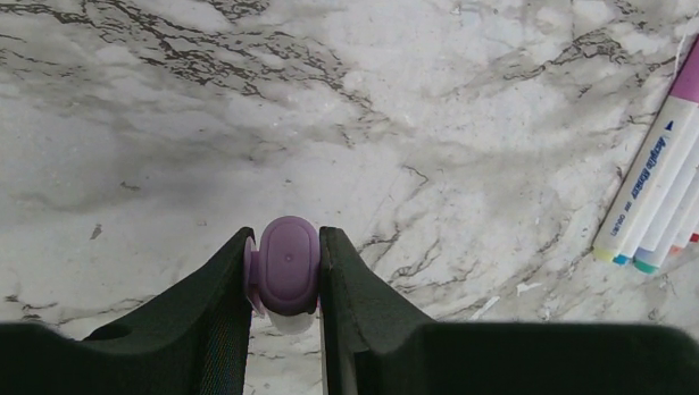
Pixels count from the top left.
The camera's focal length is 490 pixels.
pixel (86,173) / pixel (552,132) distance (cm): 19.3
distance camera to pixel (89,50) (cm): 13.1
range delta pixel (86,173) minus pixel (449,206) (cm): -7.6
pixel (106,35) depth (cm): 13.1
